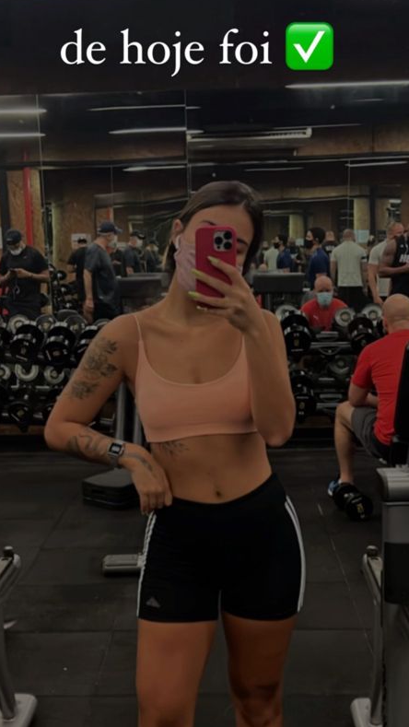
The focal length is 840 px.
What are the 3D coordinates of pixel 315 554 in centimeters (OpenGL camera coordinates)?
(48, -82, -356)

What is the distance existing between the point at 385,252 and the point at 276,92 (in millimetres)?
1381

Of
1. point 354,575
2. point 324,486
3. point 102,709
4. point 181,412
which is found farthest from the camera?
point 324,486

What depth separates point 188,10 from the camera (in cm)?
569

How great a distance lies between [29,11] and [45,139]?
33.1 inches

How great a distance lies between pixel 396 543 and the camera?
1618mm

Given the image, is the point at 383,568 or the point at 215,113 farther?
the point at 215,113

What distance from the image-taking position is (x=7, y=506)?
14.5ft

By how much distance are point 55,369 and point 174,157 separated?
6.16 ft

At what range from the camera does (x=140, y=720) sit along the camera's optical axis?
4.52 feet

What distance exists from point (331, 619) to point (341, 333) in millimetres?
2875

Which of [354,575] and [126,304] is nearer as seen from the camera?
[354,575]

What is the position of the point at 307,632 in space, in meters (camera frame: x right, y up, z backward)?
(0.35, -0.92, -2.80)

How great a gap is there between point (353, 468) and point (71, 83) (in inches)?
137

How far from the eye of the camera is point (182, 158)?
6.21 metres

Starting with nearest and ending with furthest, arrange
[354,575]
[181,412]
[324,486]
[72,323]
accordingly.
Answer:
[181,412] < [354,575] < [324,486] < [72,323]

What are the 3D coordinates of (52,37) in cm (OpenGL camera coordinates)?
(-104, 223, -595)

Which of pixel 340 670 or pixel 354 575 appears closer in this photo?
pixel 340 670

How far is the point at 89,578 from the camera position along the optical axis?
3345mm

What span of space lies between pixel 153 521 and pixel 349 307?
4889 mm

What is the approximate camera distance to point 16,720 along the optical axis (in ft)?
7.21

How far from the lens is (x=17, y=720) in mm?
2199

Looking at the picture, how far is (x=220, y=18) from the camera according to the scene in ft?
19.0
